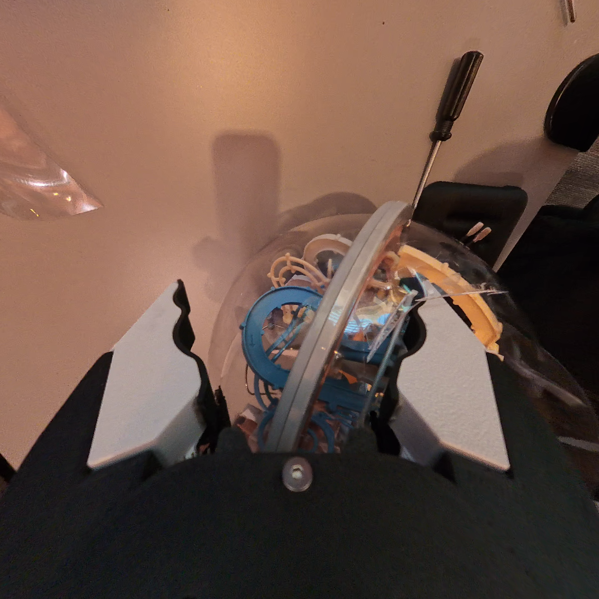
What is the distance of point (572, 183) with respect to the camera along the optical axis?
1.105 m

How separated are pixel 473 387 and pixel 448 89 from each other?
8.92 inches

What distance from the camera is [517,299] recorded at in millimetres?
292

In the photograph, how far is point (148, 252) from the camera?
0.703ft

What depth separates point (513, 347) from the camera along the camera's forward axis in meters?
0.136

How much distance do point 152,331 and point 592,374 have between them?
0.365m

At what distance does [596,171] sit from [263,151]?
1.666m

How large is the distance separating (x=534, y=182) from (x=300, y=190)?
0.233 meters

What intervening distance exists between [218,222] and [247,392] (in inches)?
5.73

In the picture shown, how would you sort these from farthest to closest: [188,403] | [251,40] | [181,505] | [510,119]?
[510,119]
[251,40]
[188,403]
[181,505]

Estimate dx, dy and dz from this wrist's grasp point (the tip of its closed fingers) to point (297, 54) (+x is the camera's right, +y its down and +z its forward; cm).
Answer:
(-0.1, -14.3, 1.0)

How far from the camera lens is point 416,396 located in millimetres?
68

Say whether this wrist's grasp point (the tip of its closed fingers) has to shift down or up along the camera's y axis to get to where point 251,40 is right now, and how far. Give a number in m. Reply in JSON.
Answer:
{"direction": "up", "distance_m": 0.144}

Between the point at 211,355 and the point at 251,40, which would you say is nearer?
the point at 251,40

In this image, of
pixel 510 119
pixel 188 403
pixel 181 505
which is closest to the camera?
pixel 181 505

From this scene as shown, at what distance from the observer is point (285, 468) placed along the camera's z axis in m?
0.051

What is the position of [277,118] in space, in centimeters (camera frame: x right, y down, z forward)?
(-1.5, -12.9, 17.9)

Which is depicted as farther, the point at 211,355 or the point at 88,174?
the point at 211,355

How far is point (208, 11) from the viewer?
145 mm

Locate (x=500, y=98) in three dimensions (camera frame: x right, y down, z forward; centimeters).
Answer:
(15.9, -15.9, 19.9)

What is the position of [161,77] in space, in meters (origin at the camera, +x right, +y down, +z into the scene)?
(-0.086, -0.138, 0.156)

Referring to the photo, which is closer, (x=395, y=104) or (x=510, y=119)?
(x=395, y=104)

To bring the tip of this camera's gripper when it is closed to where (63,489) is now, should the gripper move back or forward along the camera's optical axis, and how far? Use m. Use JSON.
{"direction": "back", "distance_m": 0.101}

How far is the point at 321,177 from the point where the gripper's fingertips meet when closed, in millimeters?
103

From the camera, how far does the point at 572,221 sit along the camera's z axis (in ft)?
1.056

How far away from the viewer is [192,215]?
20.4cm

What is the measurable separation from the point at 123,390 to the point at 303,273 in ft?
0.262
